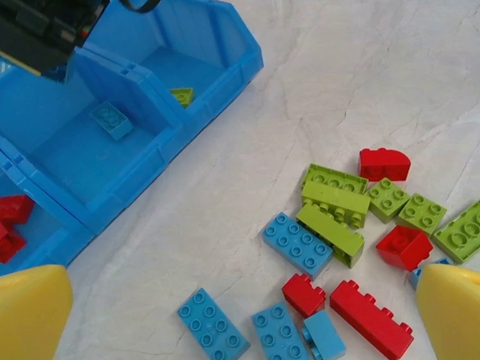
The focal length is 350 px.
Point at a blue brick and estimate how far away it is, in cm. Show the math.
Location: (221, 340)
Endpoints: (198, 341), (226, 317)
Size in the image = sqrt((226 - 198)^2 + (341 - 317)^2) = 37 px
Physical size ≈ 3.0 cm
Depth = focal length * physical size / size in the image = 350 * 3.0 / 37 = 28.4 cm
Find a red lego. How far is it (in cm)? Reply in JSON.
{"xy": [390, 337], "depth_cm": 25.7}
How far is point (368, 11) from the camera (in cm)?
55.9
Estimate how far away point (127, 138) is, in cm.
48.3
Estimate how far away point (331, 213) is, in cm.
34.2
